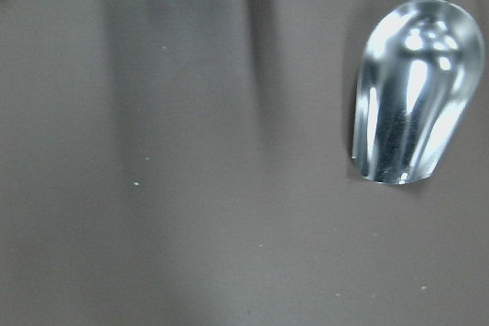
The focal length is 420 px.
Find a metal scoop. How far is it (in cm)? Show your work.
Location: (420, 70)
Opposite edges: (364, 177), (452, 4)
Span in pixels = √((452 − 364)² + (177 − 4)²) = 194 px
Physical span ≈ 14.9 cm
Depth = focal length × physical span ÷ span in pixels = 420 × 14.9 ÷ 194 = 32.3 cm
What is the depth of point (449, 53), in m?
0.338
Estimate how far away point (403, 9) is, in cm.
33.0
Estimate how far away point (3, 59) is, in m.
0.354
